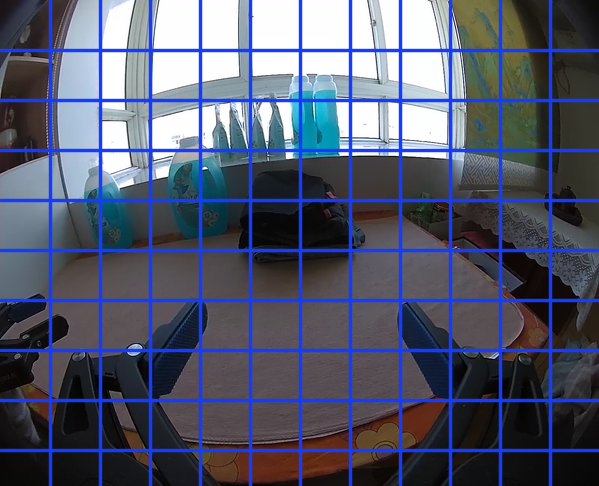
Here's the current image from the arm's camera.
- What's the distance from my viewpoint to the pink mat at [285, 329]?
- 0.301 m.
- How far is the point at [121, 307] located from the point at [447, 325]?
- 0.563 m.
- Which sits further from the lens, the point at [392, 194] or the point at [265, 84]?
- The point at [265, 84].
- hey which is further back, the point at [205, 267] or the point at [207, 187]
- The point at [207, 187].
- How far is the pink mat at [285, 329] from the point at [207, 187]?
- 0.441 m.
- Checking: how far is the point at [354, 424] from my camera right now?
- 0.165 m.
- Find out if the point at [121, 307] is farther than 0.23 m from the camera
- Yep.
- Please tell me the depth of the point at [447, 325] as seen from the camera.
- 0.273 m.
